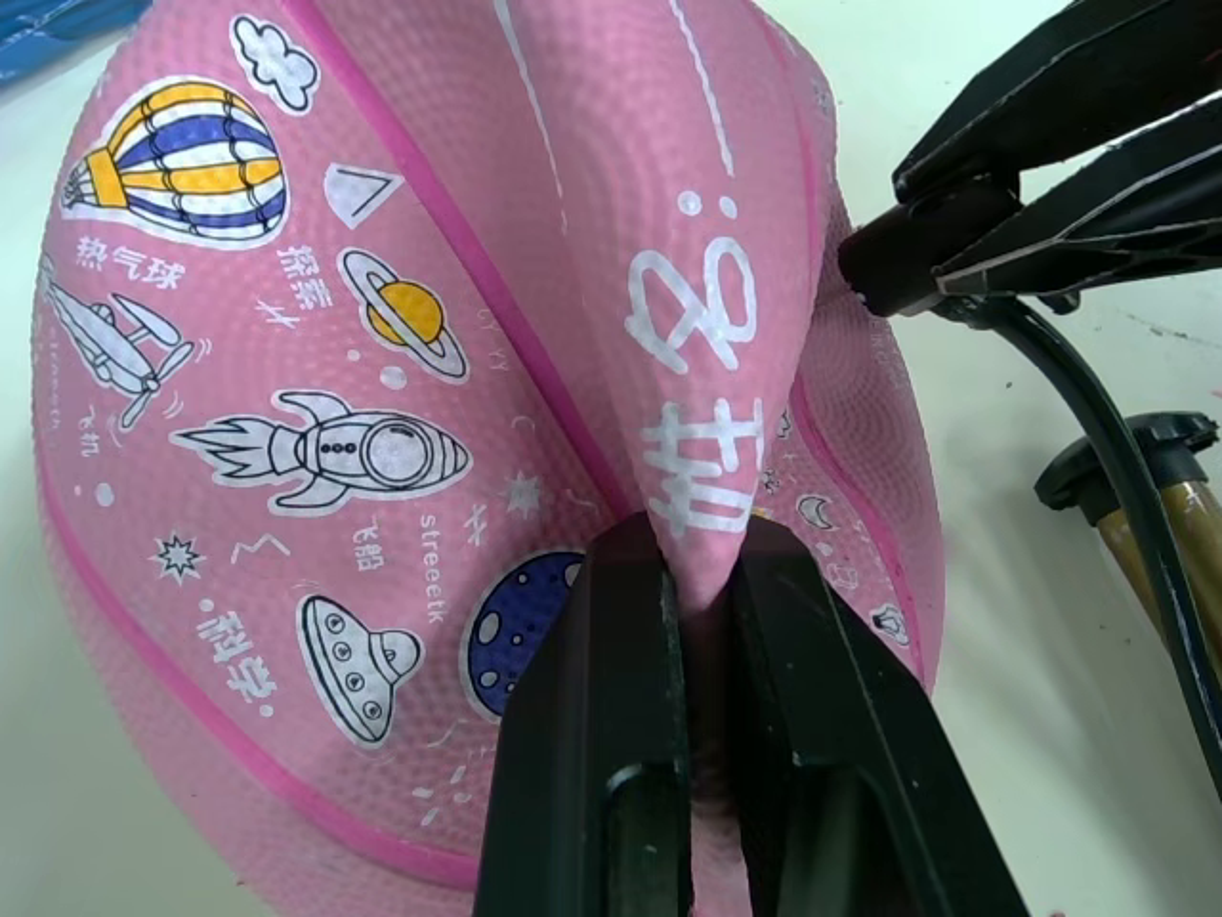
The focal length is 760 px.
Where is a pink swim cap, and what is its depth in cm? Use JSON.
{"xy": [422, 291], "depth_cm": 9.8}
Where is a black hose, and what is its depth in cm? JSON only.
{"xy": [1003, 316], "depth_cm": 14.3}
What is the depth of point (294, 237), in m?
0.094
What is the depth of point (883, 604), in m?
0.117
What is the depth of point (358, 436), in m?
0.090
